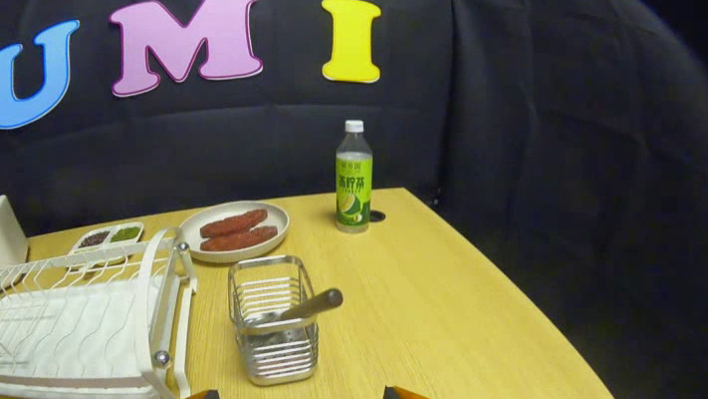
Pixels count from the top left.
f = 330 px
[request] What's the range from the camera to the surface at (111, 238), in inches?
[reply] That's 20.5in.
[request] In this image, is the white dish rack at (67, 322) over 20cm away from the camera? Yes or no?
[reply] yes
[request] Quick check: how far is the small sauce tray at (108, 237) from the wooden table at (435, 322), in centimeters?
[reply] That's roughly 62.9cm.
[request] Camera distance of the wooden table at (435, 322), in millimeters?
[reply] It's about 348mm away.
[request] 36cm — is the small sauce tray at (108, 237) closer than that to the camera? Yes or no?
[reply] no
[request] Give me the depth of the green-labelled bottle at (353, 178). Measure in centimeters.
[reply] Close to 52.9cm.
